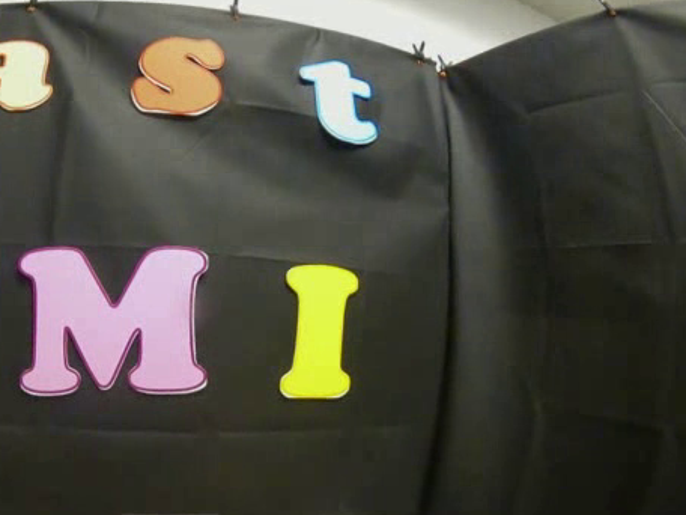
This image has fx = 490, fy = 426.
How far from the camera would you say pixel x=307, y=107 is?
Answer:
111.8 centimeters
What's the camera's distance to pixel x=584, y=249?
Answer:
97.3 centimeters
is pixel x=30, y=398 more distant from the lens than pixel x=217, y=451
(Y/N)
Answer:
N
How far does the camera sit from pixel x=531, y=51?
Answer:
115.1 centimeters
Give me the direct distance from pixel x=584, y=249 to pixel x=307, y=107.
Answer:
69.6 centimeters
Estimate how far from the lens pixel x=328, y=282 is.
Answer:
103.3 centimeters
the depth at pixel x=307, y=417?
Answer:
94.6 centimeters
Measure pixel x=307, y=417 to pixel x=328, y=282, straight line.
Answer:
32.4 centimeters
